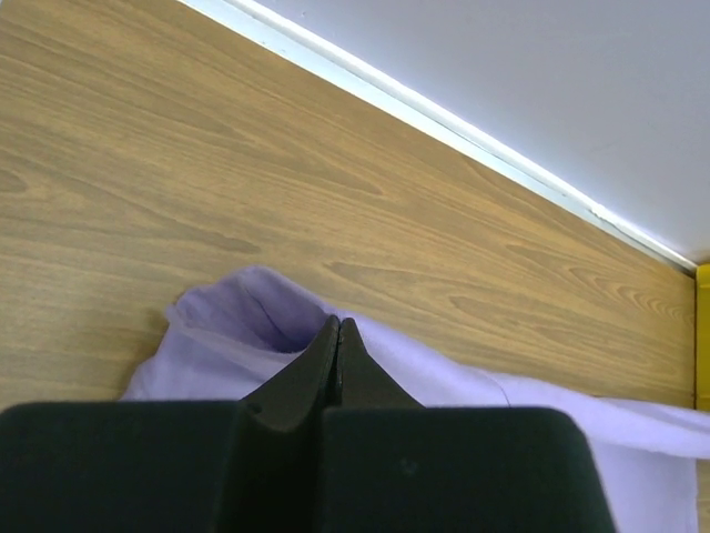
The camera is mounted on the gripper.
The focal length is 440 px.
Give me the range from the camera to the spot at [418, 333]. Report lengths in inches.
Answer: Around 14.1 in.
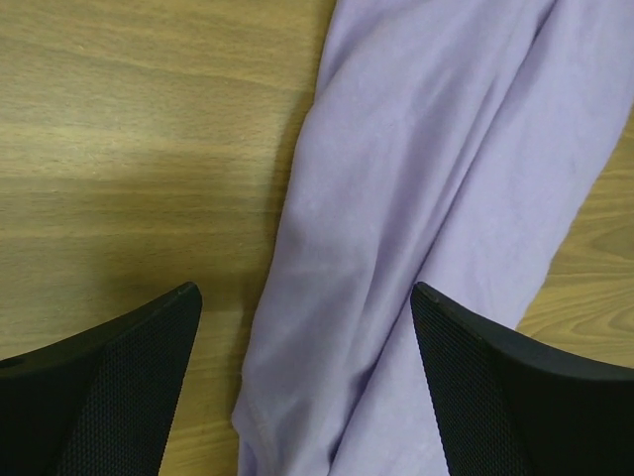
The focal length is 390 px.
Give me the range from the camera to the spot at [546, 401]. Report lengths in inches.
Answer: Around 2.4 in.
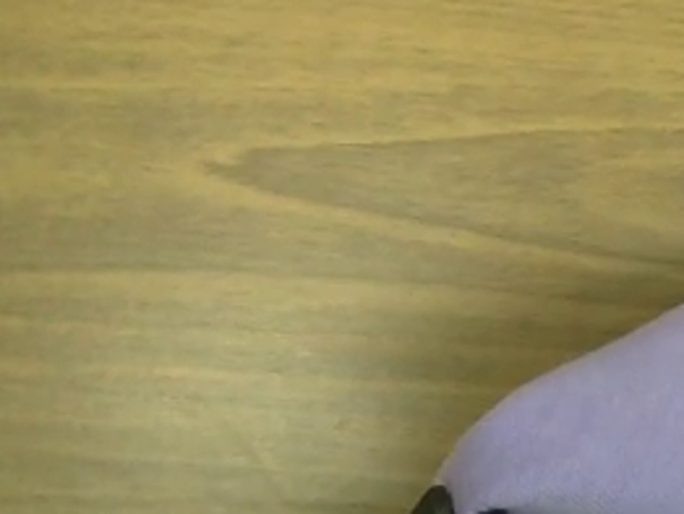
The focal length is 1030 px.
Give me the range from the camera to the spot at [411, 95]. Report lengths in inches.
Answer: Around 9.2 in.
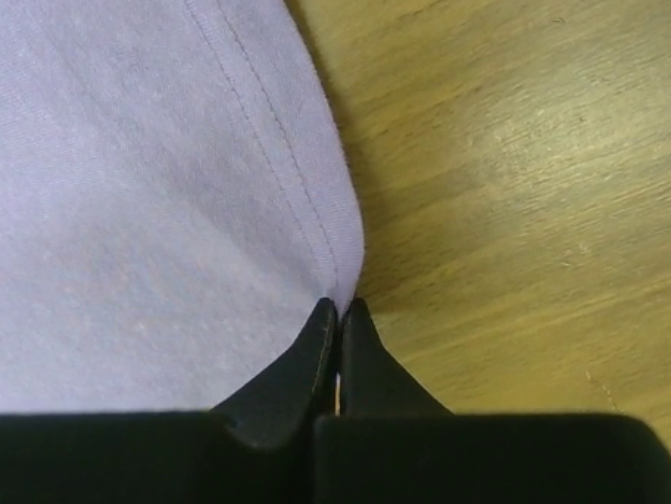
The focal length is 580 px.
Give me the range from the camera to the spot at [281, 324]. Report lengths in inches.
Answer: Around 6.4 in.
